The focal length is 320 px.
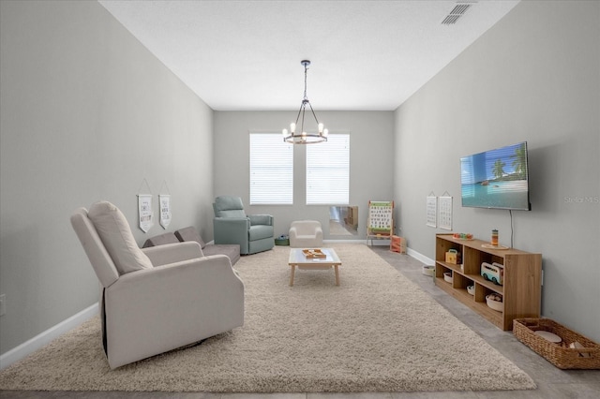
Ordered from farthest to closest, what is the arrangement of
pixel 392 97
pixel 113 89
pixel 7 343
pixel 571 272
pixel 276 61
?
pixel 392 97 → pixel 276 61 → pixel 113 89 → pixel 571 272 → pixel 7 343

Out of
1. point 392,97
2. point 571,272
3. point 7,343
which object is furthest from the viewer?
point 392,97

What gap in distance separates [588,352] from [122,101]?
173 inches

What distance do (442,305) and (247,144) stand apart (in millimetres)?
5160

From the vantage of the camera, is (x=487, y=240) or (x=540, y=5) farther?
(x=487, y=240)

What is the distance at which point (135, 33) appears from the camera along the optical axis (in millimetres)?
3561

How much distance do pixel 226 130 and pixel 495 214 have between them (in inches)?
215

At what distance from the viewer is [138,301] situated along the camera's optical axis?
1.95m

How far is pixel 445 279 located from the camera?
148 inches

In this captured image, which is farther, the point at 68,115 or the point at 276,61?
the point at 276,61

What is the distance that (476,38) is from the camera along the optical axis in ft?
12.1

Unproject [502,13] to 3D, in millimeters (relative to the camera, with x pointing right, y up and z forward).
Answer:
(2004, 1846, 3176)

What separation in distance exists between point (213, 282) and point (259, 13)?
263 cm

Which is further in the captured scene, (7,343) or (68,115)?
(68,115)

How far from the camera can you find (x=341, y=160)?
711 cm

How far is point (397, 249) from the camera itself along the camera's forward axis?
6.05 meters

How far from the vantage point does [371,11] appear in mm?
3160

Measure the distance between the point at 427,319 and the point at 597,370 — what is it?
42.2 inches

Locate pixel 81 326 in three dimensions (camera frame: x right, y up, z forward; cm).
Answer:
(-180, -105, 264)

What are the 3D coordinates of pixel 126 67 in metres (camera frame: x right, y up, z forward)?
(-1.88, 1.42, 3.46)

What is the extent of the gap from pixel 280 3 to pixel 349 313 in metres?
2.96

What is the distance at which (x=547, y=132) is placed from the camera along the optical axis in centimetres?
268

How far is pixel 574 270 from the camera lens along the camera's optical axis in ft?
7.84
